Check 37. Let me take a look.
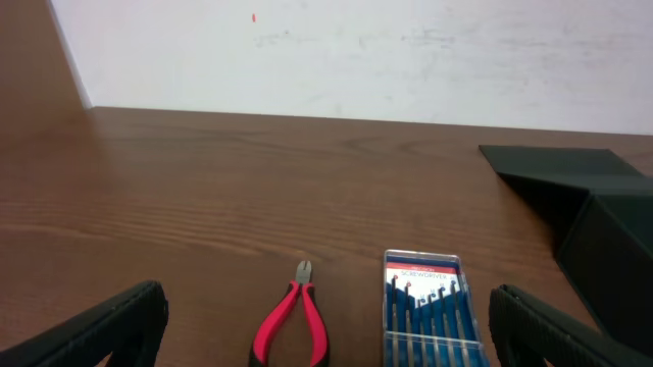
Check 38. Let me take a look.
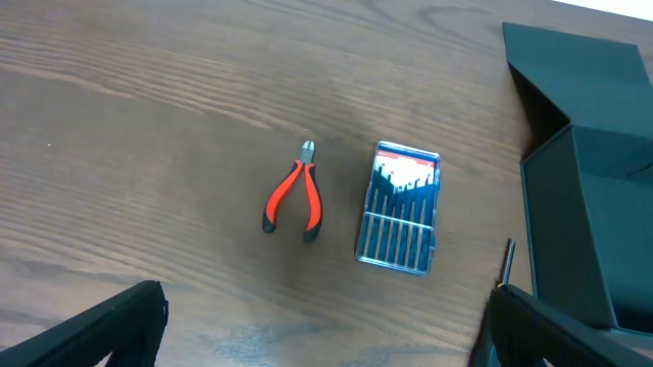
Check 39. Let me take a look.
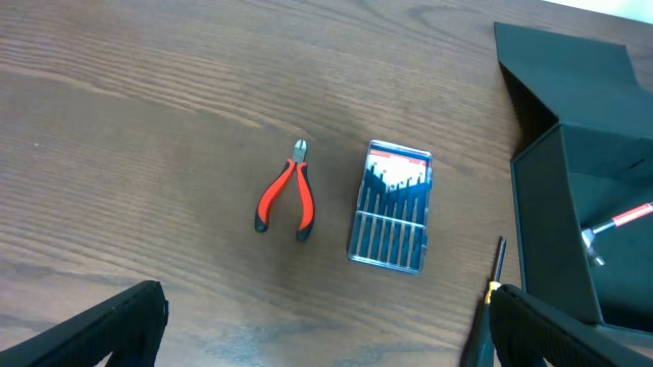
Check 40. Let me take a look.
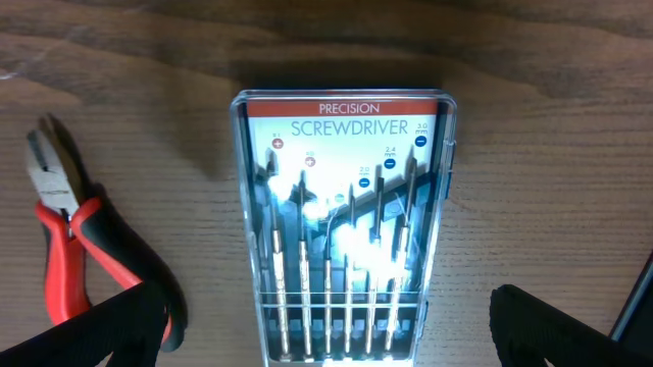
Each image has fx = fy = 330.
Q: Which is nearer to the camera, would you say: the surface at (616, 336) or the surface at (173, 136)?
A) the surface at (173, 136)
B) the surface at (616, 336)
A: A) the surface at (173, 136)
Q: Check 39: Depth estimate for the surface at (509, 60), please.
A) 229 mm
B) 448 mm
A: B) 448 mm
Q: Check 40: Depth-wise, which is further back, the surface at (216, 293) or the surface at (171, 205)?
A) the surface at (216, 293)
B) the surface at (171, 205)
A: A) the surface at (216, 293)
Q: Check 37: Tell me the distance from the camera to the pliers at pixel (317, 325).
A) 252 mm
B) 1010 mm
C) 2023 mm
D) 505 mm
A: A) 252 mm
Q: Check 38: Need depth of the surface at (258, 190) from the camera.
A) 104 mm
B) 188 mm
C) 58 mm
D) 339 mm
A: D) 339 mm
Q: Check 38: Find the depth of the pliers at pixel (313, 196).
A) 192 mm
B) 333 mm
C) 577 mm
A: B) 333 mm
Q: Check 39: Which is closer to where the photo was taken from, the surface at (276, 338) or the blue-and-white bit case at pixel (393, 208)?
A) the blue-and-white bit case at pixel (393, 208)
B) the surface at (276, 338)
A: B) the surface at (276, 338)
